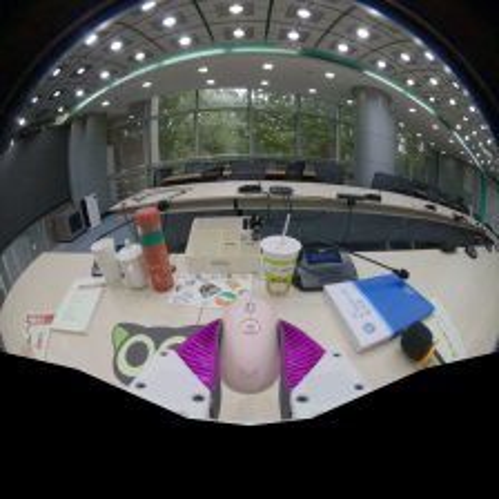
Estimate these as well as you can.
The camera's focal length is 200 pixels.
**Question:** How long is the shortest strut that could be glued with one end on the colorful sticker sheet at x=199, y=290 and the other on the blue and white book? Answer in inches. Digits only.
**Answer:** 7.3

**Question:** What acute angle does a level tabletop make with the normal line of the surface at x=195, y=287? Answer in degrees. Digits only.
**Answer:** 88

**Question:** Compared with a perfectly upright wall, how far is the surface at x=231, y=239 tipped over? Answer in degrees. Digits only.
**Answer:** 63

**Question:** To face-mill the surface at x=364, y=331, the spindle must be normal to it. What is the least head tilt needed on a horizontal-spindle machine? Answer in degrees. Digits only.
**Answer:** 87

